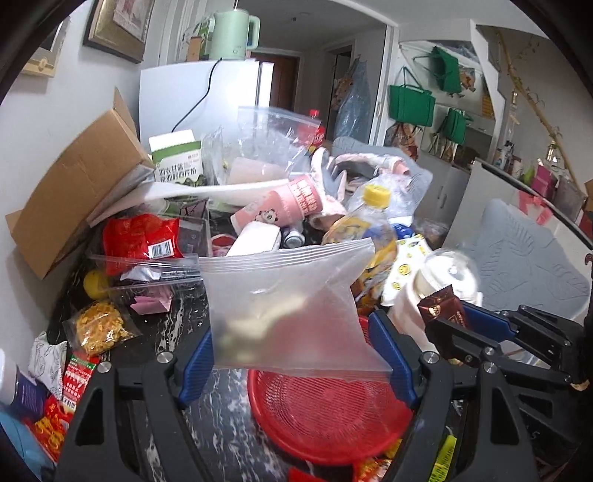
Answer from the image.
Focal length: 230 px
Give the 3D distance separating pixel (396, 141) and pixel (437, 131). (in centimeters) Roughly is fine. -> around 69 centimetres
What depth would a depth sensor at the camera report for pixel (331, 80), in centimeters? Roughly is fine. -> around 232 centimetres
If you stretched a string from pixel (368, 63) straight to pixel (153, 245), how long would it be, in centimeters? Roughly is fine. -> around 226 centimetres
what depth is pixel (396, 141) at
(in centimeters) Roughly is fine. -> around 163 centimetres
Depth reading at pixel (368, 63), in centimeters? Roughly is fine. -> around 149 centimetres
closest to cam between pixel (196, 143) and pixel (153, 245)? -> pixel (153, 245)
